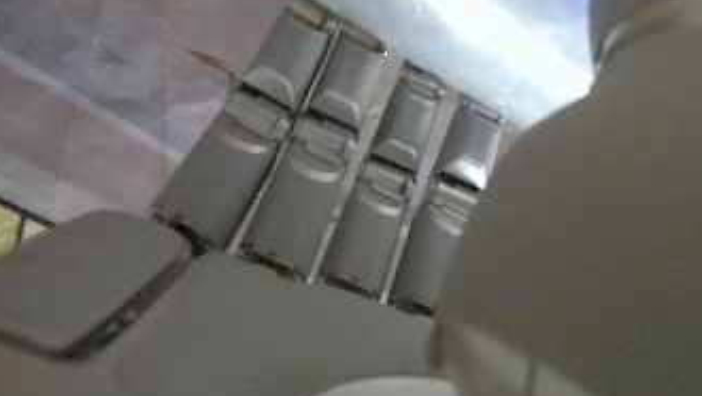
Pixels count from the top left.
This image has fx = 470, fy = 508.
Pixel x=103, y=199 lies at roughly 44.2 centimetres from the camera.
Pixel x=135, y=7 is at a depth of 45.1 centimetres.
Pixel x=90, y=175 and pixel x=107, y=120 are 4.9 centimetres apart.
The camera is separated from pixel x=43, y=50 by 43.4 centimetres.
The depth of pixel x=32, y=141 is 43.4 centimetres.
The camera is separated from pixel x=67, y=122 by 43.7 centimetres.
Pixel x=107, y=120 sits 44.3 centimetres from the camera.
Relative to the camera, pixel x=90, y=175 sits at a depth of 44.1 centimetres.
